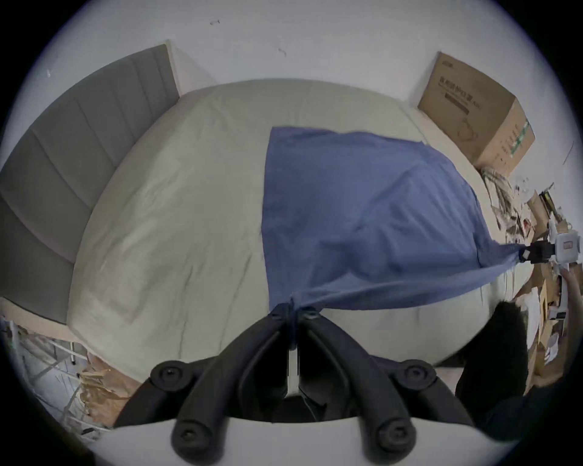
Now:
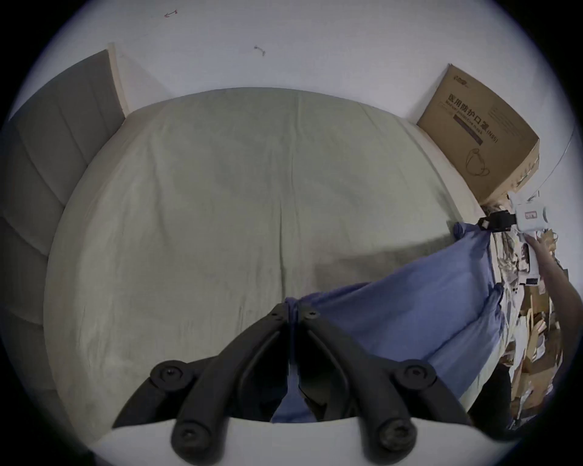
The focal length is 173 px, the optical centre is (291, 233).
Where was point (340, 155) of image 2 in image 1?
[333, 111]
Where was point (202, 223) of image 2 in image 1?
[249, 130]
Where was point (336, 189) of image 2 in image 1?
[326, 122]
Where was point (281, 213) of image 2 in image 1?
[292, 127]
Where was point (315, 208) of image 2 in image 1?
[311, 127]
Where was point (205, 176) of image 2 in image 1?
[251, 116]
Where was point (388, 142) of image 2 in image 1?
[376, 109]
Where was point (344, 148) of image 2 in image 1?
[337, 108]
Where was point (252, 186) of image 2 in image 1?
[277, 119]
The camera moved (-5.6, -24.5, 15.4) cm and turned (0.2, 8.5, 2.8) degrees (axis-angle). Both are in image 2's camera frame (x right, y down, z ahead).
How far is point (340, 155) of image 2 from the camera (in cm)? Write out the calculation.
In image 1: (333, 111)
Lens distortion: too large to triangulate
Estimated depth ≈ 33.2 cm
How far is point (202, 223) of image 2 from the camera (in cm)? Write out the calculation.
In image 1: (249, 130)
Lens distortion: too large to triangulate
Estimated depth ≈ 21.2 cm
